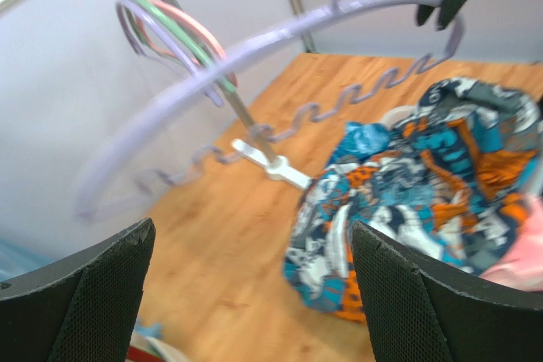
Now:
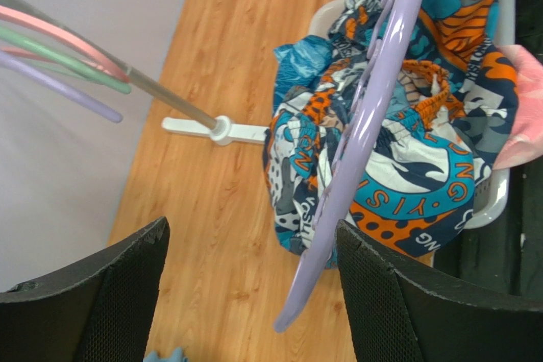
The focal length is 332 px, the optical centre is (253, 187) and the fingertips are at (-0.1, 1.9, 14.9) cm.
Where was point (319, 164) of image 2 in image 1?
[337, 213]
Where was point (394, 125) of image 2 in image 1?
[409, 212]
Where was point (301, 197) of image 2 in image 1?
[314, 236]
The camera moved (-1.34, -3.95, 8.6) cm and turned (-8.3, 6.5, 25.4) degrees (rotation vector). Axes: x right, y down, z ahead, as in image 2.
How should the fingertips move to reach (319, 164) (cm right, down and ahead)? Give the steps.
Match in image 1: (337, 213)
Lens distortion: small
Corrected for the turn = (337, 213) rotated by (8.3, -6.5, -25.4) degrees = (292, 136)
Parallax in y = 136 - 164 = -28 px
Pixels from centre = 136 - 187 = -51 px
Depth = (focal length * move down - pixels from centre * move ahead) / parallax = (332 * (-3.95) - (-51) * 8.6) / (-28) = (-1311.4 - (-438.6)) / (-28) = -872.8 / (-28) = 31.2 cm
Right of the camera = (x - centre x) * depth / focal length = (319 - 253) * 31.2 / 332 = 6.2 cm
Down from the camera = (y - centre y) * depth / focal length = (164 - 187) * 31.2 / 332 = -2.2 cm
Offset = (right, down, depth) - fingertips = (6.2, -2.2, 31.2) - (-0.1, 1.9, 14.9) = (6.3, -4.1, 16.3) cm
Between the fingers? no
